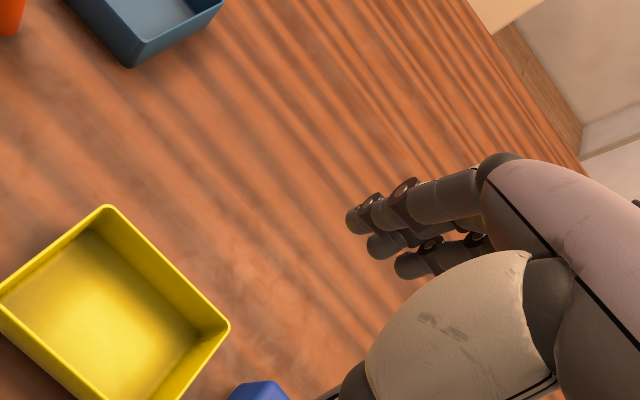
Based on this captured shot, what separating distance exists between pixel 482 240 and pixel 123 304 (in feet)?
1.067

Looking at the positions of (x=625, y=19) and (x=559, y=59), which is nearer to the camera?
(x=625, y=19)

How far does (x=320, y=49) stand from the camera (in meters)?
0.676

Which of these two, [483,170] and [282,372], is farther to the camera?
[282,372]

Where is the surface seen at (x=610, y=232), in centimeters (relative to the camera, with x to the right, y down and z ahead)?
(4.5, 0.5, 7.3)

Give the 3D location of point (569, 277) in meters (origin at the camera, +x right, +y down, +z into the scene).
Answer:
(0.039, 0.012, 0.073)

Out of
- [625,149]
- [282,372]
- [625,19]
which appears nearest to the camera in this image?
[282,372]

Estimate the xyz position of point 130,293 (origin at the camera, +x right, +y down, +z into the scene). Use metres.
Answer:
(-0.160, 0.079, 0.395)

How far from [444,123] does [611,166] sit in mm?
2475

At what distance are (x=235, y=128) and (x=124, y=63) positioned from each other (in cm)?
13.0

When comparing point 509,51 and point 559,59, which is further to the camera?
point 559,59

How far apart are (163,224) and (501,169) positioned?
1.247ft

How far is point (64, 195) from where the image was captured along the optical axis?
39.1 cm

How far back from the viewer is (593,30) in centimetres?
323.7

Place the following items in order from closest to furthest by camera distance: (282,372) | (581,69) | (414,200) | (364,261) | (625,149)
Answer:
(414,200)
(282,372)
(364,261)
(625,149)
(581,69)

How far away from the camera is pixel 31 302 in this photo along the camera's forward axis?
0.349 metres

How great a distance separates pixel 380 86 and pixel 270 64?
21.2 cm

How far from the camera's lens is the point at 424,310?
0.082 metres

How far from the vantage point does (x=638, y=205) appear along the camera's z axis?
8.5 cm

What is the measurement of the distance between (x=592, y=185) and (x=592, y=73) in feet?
12.915

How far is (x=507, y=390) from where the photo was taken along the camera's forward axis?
74mm

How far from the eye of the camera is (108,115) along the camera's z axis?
440 millimetres

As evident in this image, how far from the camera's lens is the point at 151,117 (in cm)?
46.7
